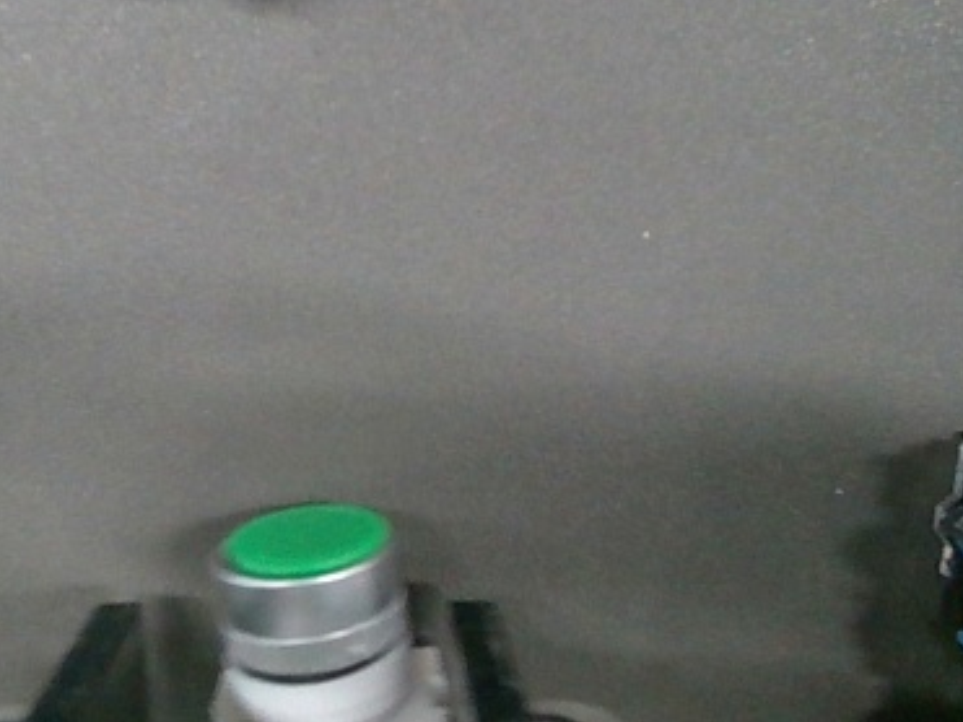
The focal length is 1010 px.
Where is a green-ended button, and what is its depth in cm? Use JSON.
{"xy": [310, 541], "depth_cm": 14.1}
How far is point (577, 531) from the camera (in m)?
0.165
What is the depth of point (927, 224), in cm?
15.7
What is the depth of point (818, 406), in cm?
16.2
